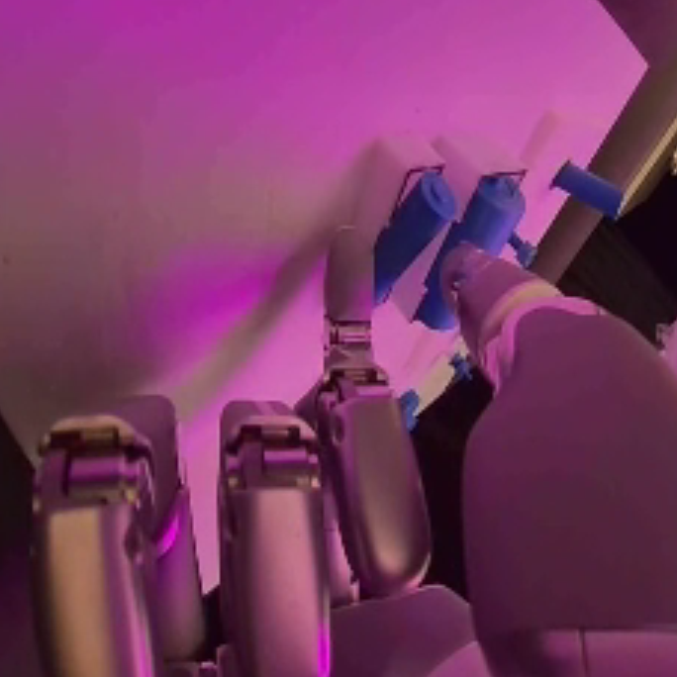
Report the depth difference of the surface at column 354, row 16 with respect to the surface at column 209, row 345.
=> About -0.042 metres
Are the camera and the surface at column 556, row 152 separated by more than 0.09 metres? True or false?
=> True
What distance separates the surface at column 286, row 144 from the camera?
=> About 0.094 metres
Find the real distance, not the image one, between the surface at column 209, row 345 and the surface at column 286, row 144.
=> About 0.055 metres
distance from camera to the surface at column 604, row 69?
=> About 0.179 metres
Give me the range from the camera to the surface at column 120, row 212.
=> About 0.076 metres
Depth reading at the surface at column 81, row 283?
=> About 0.078 metres
